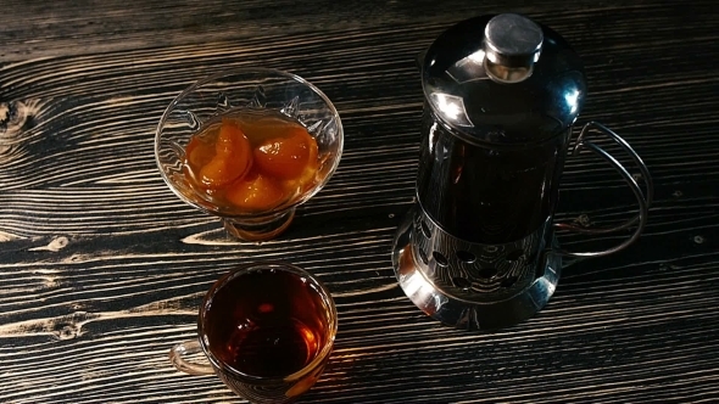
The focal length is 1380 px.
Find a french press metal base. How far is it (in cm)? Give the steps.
Position in the image: (473, 274)
Edge pixels: (393, 259), (553, 290)
Size in pixels = sqrt((553 - 393)^2 + (290 - 259)^2) = 163 px
True size ≈ 9.7 cm
Distance from the camera = focal length * true size / size in pixels = 1380 * 9.7 / 163 = 82.1 cm
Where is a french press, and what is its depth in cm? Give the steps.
Position in the image: (497, 172)
Edge pixels: (473, 327), (519, 16)
Size in pixels = sqrt((519 - 473)^2 + (327 - 16)^2) = 314 px
True size ≈ 17.0 cm
Distance from the camera = focal length * true size / size in pixels = 1380 * 17.0 / 314 = 74.7 cm
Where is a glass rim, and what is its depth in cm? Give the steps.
Position in the image: (249, 72)
Edge pixels: (154, 147), (344, 135)
Size in pixels = sqrt((344 - 154)^2 + (147 - 135)^2) = 190 px
True size ≈ 12.0 cm
Distance from the camera = focal length * true size / size in pixels = 1380 * 12.0 / 190 = 87.2 cm
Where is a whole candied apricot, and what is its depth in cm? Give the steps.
Position in the image: (227, 157)
Edge pixels: (213, 188), (239, 127)
Size in pixels = sqrt((239 - 213)^2 + (188 - 127)^2) = 66 px
True size ≈ 3.9 cm
Distance from the camera = focal length * true size / size in pixels = 1380 * 3.9 / 66 = 81.5 cm
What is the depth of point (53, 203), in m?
0.863
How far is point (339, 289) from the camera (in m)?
0.834
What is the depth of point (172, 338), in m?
0.816
